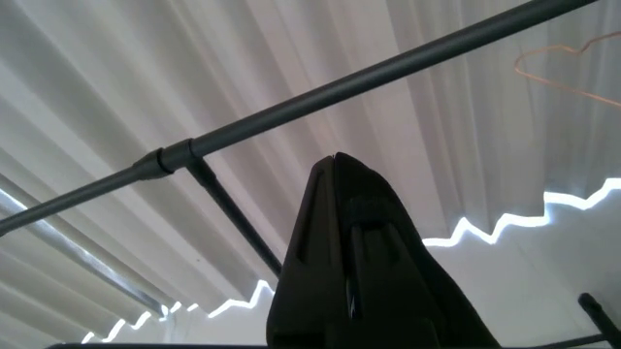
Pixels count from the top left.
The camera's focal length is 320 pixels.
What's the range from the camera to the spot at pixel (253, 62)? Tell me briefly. Roughly 840 mm.
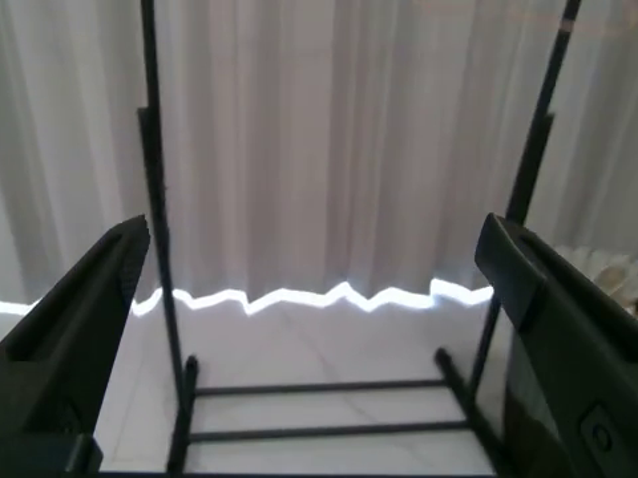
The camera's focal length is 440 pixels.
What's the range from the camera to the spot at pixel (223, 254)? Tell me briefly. Roughly 1443 mm.
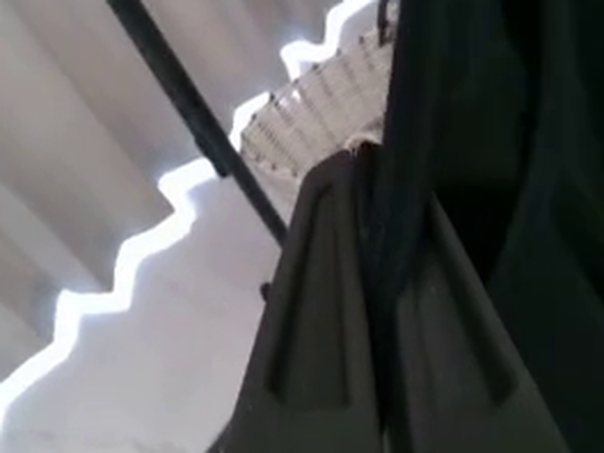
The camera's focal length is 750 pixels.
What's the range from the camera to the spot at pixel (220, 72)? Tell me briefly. Roughly 1629 mm.
